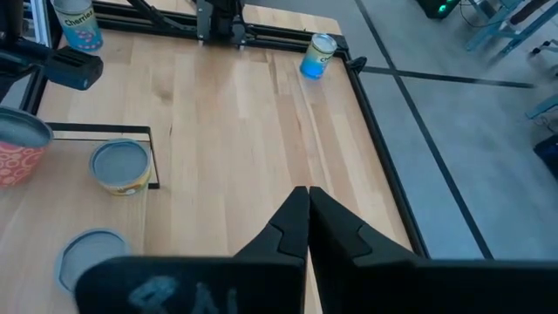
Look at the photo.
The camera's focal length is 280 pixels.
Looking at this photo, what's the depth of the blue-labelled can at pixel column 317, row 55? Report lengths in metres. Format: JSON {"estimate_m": 0.72}
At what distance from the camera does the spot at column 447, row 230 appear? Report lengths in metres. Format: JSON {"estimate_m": 1.77}
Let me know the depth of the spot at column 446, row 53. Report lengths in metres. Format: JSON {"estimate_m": 2.98}
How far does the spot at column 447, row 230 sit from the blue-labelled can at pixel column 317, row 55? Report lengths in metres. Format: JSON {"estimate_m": 1.61}
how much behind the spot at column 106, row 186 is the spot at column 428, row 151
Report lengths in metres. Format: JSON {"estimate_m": 1.79}
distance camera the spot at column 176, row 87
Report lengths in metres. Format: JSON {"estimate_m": 0.64}
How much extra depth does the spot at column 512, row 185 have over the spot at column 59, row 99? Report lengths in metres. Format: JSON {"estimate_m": 1.63}
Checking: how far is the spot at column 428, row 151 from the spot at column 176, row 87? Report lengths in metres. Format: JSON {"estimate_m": 2.01}
